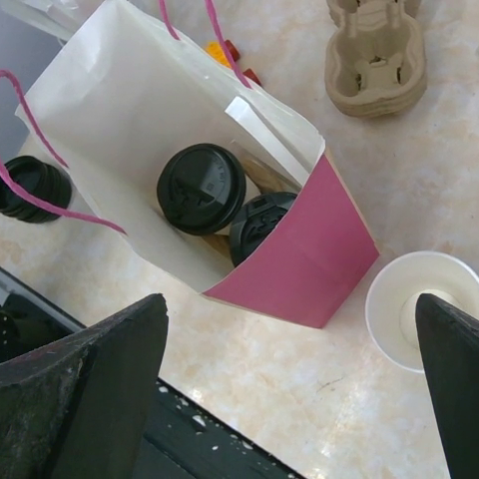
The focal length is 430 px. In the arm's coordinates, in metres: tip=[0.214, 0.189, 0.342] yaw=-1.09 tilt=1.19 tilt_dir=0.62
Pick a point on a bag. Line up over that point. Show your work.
Bag: pixel (133, 97)
Where the gripper would land: (374, 343)
Error right in the image ≈ -0.183 m
Error up in the image ≈ 0.199 m
Image right, in the arm's axes = (cos(yaw), sin(yaw)) = (cos(-1.09), sin(-1.09)) = (0.462, -0.887)
Image up, in the arm's axes = (-sin(yaw), cos(yaw)) = (0.887, 0.462)
Move = error right · image right + error up · image up = -0.183 · (0.462, -0.887) + 0.199 · (0.887, 0.462) = (0.092, 0.254) m
Goal = tip + move = (0.214, 0.189) + (0.092, 0.254) = (0.306, 0.443) m
Distance to move = √(0.092² + 0.254²) = 0.270 m
Lined up to begin with (within 0.02 m)? 0.270 ≥ 0.02, so no
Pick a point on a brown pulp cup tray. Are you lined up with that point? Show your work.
Brown pulp cup tray: pixel (374, 50)
Where the gripper would land: (374, 343)
Error right in the image ≈ 0.004 m
Error up in the image ≈ 0.330 m
Image right, in the arm's axes = (cos(yaw), sin(yaw)) = (cos(-1.09), sin(-1.09)) = (0.462, -0.887)
Image up, in the arm's axes = (-sin(yaw), cos(yaw)) = (0.887, 0.462)
Move = error right · image right + error up · image up = 0.004 · (0.462, -0.887) + 0.330 · (0.887, 0.462) = (0.295, 0.149) m
Goal = tip + move = (0.214, 0.189) + (0.295, 0.149) = (0.509, 0.338) m
Distance to move = √(0.295² + 0.149²) = 0.330 m
Lined up (within 0.02 m)? 0.330 ≥ 0.02, so no
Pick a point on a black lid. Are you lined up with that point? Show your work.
Black lid: pixel (201, 190)
Where the gripper would land: (374, 343)
Error right in the image ≈ -0.156 m
Error up in the image ≈ 0.142 m
Image right, in the arm's axes = (cos(yaw), sin(yaw)) = (cos(-1.09), sin(-1.09)) = (0.462, -0.887)
Image up, in the arm's axes = (-sin(yaw), cos(yaw)) = (0.887, 0.462)
Move = error right · image right + error up · image up = -0.156 · (0.462, -0.887) + 0.142 · (0.887, 0.462) = (0.054, 0.204) m
Goal = tip + move = (0.214, 0.189) + (0.054, 0.204) = (0.268, 0.393) m
Distance to move = √(0.054² + 0.204²) = 0.211 m
Lined up (within 0.02 m)? 0.211 ≥ 0.02, so no
